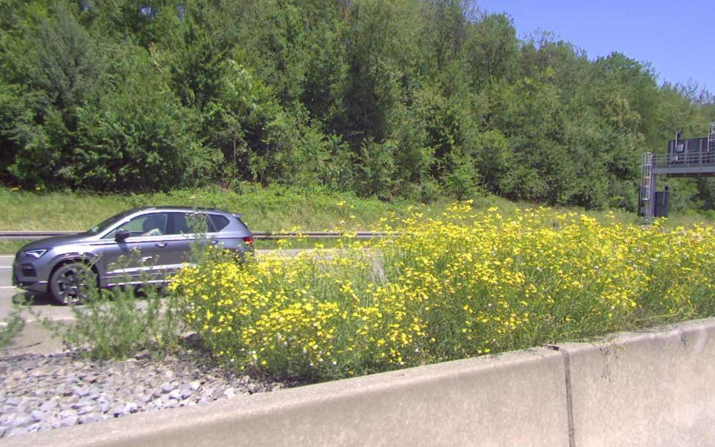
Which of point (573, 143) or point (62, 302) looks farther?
point (573, 143)

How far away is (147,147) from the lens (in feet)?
83.9

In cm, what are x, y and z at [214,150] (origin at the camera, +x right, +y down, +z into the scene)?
(-814, -396, 2838)

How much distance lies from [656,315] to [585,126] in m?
55.4

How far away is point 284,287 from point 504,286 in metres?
1.41

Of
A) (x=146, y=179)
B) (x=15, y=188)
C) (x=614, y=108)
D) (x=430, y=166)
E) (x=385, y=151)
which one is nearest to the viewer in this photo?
(x=15, y=188)

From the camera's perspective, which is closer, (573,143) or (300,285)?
(300,285)

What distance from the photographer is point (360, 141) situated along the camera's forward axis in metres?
42.9

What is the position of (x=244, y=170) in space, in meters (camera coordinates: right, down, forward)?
(-8.15, -3.69, 36.08)

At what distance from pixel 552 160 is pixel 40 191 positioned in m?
44.0

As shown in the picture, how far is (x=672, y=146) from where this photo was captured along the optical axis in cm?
5096

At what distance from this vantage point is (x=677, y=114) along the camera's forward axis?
273ft

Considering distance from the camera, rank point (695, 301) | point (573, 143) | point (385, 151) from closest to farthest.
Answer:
point (695, 301) → point (385, 151) → point (573, 143)

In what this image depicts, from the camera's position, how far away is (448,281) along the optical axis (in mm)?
2989

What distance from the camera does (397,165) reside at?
132 feet

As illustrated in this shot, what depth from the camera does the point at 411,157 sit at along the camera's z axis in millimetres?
40361

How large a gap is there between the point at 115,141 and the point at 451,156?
1050 inches

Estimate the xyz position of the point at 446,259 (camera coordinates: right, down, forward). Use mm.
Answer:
(539, 214, 3205)

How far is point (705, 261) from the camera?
4233mm

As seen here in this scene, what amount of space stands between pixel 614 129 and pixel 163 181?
184 ft

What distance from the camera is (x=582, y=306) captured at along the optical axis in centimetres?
324

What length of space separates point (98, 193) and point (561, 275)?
1036 inches

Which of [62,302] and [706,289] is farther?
[62,302]
